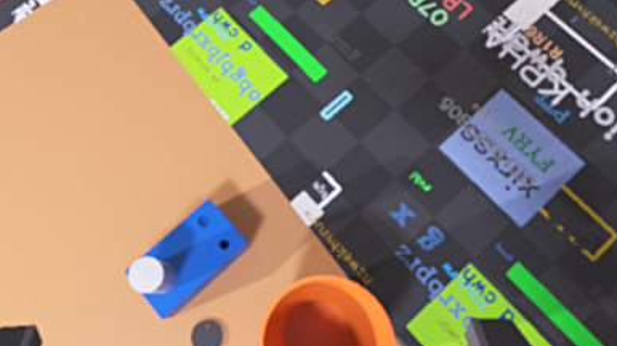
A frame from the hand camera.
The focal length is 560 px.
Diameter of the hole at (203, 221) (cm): 1.0
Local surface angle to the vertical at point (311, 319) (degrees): 90
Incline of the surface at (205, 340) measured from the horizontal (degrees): 0
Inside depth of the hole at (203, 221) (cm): 0.5
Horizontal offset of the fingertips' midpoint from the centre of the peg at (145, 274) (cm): 9.3
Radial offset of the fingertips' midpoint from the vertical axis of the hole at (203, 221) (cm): 8.7
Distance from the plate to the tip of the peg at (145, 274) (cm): 5.3
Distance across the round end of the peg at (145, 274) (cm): 2.4
